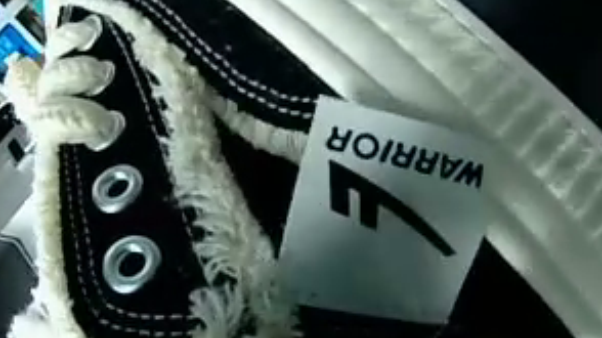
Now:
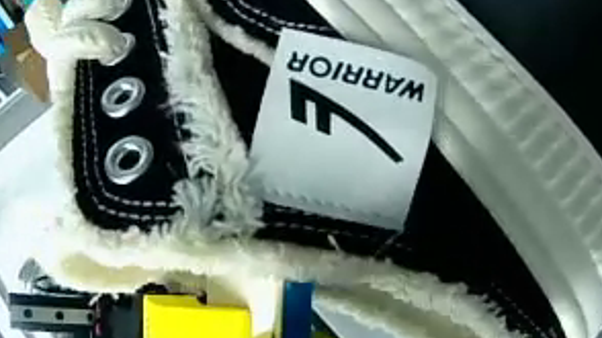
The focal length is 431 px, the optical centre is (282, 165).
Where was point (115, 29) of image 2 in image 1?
[100, 107]
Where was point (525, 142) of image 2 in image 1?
[580, 206]
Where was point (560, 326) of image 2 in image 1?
out of view
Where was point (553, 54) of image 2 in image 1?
out of view
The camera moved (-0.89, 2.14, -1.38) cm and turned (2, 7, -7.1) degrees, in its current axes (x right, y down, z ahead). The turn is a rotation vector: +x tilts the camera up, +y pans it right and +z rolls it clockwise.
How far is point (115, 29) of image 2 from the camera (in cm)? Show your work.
Same point in image 1: (100, 107)
Lens distortion: too large to triangulate
Depth by eye ≈ 10.7 cm
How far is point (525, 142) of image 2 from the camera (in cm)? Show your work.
Same point in image 1: (580, 206)
Lens distortion: too large to triangulate
Depth by eye ≈ 8.5 cm
